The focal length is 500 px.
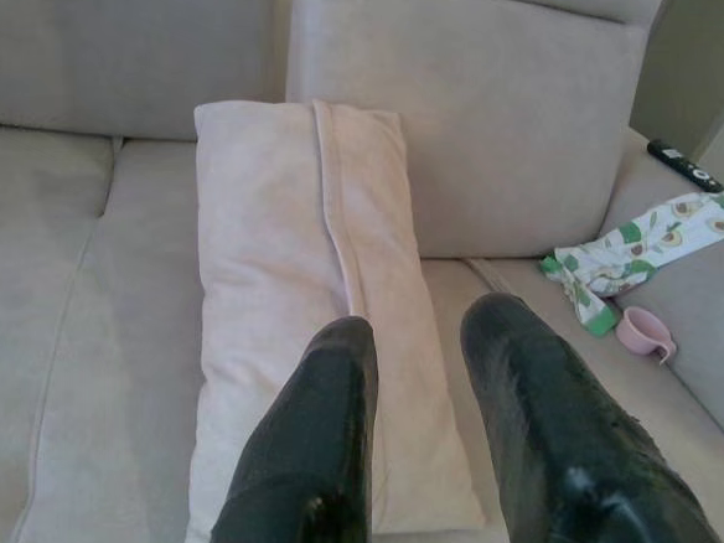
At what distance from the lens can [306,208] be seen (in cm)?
54.7

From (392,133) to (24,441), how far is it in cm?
54.3

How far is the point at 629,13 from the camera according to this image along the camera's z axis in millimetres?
808

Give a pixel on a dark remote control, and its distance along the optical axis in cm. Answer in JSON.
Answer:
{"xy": [684, 164], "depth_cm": 91.6}

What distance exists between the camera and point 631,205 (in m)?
0.886

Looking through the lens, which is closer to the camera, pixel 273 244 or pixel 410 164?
pixel 273 244

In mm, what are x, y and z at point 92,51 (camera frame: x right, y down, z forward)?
(-469, -383, 873)

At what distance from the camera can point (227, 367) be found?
0.468m

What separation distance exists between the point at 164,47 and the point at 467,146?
568 millimetres

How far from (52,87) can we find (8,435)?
66.2 centimetres

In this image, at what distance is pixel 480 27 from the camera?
0.718 meters

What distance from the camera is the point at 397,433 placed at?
45.4 cm

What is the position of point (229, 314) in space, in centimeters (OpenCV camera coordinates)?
(-13.1, 4.3, 49.8)

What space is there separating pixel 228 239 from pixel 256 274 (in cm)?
5.8

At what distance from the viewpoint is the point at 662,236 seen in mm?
827

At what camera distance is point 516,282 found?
848mm

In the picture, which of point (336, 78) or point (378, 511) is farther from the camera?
point (336, 78)

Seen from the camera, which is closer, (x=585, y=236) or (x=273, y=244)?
(x=273, y=244)
